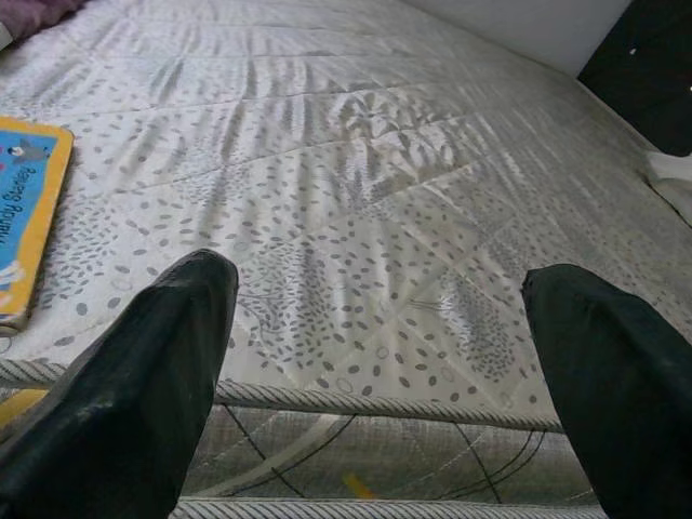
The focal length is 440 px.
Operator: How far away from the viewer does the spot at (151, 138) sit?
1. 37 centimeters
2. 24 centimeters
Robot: 1.
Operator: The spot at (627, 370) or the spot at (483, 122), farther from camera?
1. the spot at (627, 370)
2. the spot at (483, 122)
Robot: 2.
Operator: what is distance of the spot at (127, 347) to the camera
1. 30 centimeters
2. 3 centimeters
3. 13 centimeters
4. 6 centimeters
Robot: 4.
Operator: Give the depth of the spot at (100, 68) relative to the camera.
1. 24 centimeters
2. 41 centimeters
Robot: 2.
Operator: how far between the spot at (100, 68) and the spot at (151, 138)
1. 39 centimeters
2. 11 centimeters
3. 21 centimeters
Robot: 2.
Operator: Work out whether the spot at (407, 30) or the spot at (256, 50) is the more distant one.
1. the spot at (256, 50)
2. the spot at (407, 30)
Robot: 2.
